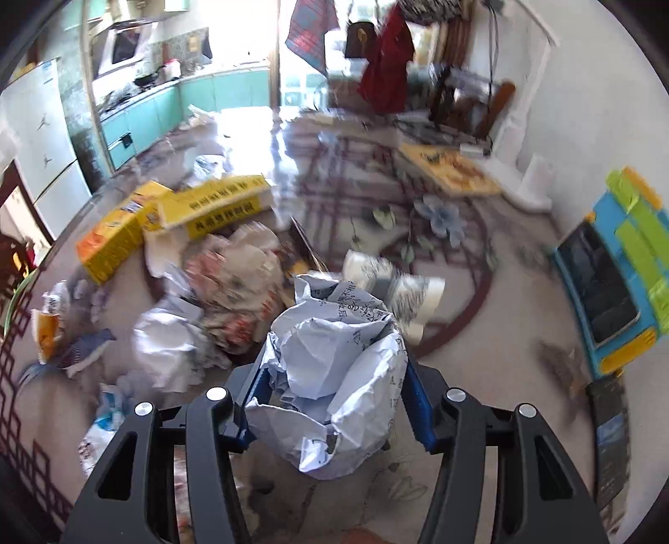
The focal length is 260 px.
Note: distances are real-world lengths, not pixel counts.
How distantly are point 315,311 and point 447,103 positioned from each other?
0.993 metres

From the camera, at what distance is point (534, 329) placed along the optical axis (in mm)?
198

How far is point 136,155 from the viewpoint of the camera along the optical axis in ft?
1.280

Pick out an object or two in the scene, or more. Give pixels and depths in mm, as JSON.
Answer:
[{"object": "patterned table", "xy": [480, 347], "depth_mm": 186}, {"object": "crumpled white paper", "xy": [334, 376], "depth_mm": 95}]

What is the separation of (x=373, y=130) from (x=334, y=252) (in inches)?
14.83

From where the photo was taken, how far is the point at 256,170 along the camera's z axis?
0.327m

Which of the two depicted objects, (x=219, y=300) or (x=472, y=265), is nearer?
(x=219, y=300)

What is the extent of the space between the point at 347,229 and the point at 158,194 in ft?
0.704

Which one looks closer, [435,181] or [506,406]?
[506,406]

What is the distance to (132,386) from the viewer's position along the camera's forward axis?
14.0 cm

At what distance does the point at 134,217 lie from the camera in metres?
0.203

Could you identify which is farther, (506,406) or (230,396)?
(506,406)

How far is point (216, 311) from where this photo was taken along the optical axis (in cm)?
14.8

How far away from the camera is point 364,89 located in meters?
0.797

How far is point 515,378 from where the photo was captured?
16.8 centimetres

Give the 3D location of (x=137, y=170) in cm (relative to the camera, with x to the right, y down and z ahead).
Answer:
(-37.4, -21.2, 34.5)

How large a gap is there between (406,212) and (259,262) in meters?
0.199

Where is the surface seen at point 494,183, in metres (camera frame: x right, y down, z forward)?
(0.280, -0.173, 0.366)
